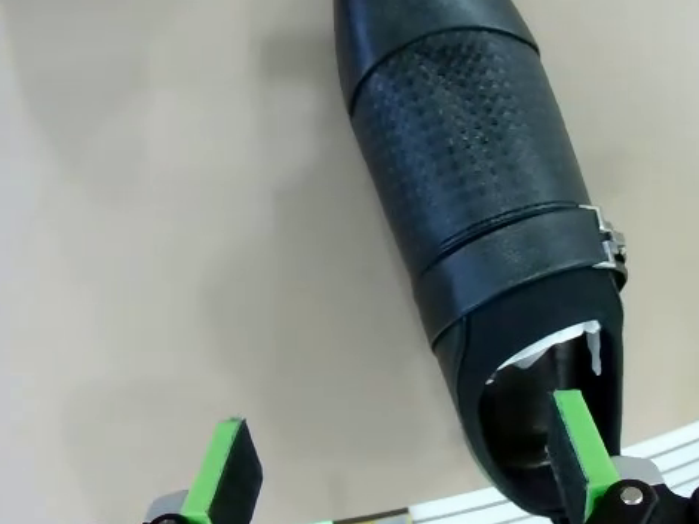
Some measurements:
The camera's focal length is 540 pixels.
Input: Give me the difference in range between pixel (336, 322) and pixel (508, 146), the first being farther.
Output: 8.9 cm
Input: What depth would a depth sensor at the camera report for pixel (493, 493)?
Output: 47.0 cm
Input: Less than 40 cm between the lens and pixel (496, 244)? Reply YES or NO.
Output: YES
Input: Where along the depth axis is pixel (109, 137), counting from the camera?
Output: 23.7 cm
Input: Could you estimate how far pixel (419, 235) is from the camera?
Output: 19.3 cm
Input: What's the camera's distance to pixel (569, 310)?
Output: 16.3 cm
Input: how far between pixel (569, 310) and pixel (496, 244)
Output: 3.2 cm
